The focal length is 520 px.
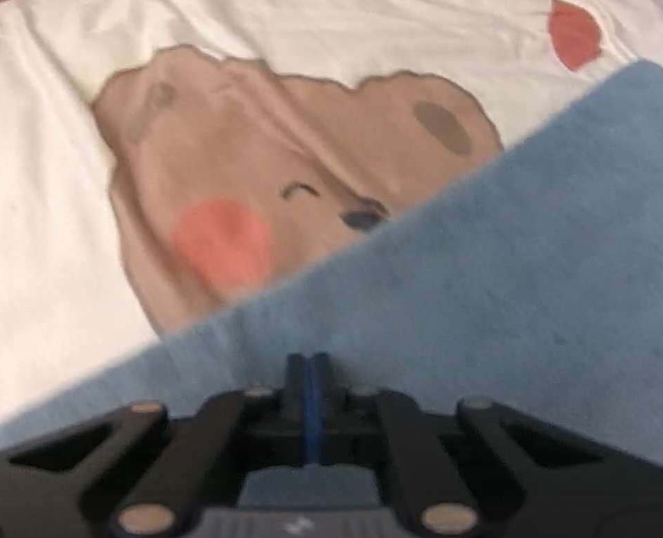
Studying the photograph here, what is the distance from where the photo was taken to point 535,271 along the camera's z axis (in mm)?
177

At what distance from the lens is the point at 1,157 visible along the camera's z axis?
0.191m

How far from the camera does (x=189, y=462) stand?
2.97 inches

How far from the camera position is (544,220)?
0.605ft

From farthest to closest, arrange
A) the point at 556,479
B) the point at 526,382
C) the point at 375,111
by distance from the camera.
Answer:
the point at 375,111
the point at 526,382
the point at 556,479

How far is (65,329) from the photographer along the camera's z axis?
167mm

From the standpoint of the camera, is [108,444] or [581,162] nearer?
[108,444]

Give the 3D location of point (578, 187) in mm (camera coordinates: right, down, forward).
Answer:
(99, -32, 188)

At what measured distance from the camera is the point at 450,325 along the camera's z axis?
172 millimetres

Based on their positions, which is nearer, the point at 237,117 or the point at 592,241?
the point at 592,241

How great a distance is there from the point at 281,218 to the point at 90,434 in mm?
135

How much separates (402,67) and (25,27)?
8.31 inches

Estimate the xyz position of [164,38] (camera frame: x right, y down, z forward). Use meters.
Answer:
(-0.085, -0.118, 0.237)

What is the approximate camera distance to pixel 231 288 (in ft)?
0.609

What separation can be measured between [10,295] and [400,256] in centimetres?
14.7

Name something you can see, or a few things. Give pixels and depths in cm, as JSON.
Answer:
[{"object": "light blue denim garment", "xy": [618, 278], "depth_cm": 17.4}]

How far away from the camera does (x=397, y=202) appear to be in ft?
0.715

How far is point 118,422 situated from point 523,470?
71 mm
